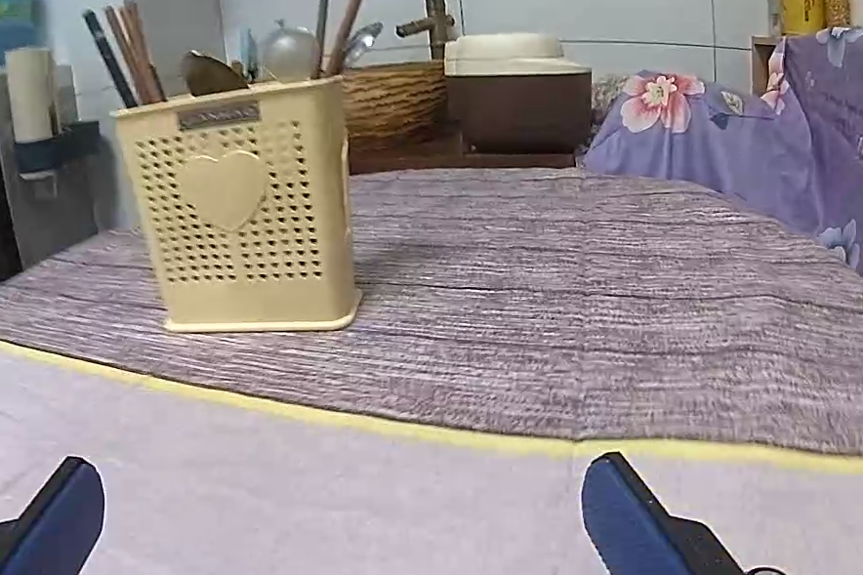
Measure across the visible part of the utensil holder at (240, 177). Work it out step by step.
True size: about 13.6 cm
Edge pixels: (140, 219), (349, 202)
Size in pixels = sqrt((349 - 140)^2 + (219 - 202)^2) = 210 px
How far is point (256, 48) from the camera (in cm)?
137.4
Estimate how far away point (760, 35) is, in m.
1.041
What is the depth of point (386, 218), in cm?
60.0
